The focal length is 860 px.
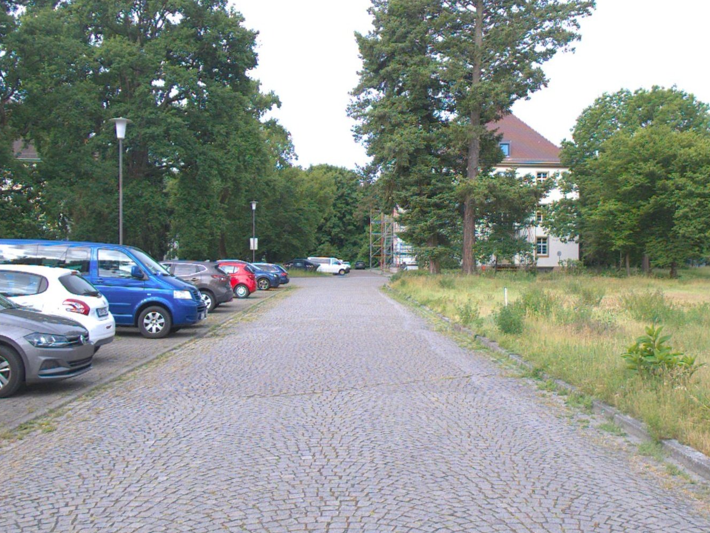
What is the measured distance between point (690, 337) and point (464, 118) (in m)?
43.8

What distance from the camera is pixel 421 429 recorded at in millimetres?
7881

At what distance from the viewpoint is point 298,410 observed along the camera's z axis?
357 inches

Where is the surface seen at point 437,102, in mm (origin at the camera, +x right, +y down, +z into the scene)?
(5802, -10930, 60023)

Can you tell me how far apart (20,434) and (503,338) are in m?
9.77

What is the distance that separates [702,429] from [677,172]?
193 feet

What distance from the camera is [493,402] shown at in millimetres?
9769

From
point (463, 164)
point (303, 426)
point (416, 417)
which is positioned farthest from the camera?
point (463, 164)

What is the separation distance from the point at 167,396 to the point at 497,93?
1823 inches

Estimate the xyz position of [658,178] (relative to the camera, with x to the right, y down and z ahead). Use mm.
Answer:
(22352, -6165, 62368)

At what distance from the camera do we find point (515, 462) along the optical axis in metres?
6.59

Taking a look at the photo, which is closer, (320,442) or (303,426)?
(320,442)

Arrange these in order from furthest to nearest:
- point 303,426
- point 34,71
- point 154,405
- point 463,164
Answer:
point 463,164, point 34,71, point 154,405, point 303,426

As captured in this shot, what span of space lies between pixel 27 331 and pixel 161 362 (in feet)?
13.5

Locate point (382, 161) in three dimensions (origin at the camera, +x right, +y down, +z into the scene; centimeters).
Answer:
(201, -726, 6245)

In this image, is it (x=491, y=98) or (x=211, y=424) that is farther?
(x=491, y=98)

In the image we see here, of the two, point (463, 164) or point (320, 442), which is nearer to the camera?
point (320, 442)

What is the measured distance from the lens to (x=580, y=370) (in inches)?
435

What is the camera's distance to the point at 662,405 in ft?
25.2

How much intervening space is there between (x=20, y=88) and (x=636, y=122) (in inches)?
2034

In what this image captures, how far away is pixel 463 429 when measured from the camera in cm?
800

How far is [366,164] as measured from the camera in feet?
212

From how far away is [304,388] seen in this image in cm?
1060
